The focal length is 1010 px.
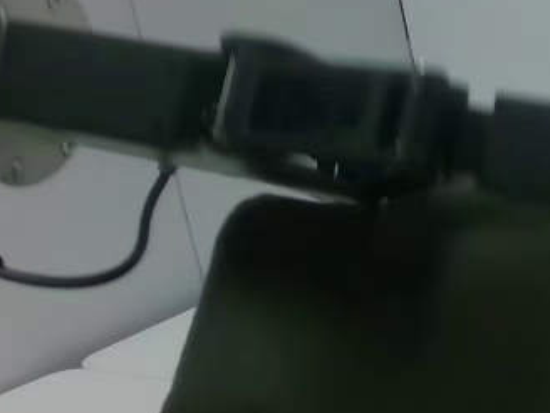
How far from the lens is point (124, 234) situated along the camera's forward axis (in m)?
1.023

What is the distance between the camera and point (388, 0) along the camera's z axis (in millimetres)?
1269

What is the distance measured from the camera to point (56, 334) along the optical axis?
970 millimetres

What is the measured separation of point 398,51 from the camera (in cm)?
128.1

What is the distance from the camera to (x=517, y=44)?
117.3 centimetres

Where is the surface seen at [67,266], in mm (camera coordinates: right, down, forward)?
(-197, 57, 981)

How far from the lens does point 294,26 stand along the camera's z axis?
3.851 feet

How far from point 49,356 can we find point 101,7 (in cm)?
34.2

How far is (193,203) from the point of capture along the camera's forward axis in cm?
108.0

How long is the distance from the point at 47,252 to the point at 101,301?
0.246 feet

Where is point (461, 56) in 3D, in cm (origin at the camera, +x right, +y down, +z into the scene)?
(22.9, -18.4, 123.6)

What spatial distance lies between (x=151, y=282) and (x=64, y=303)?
0.100m

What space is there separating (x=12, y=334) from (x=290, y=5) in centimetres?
49.0

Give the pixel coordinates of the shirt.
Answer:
[475,398]

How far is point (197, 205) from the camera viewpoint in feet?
3.549
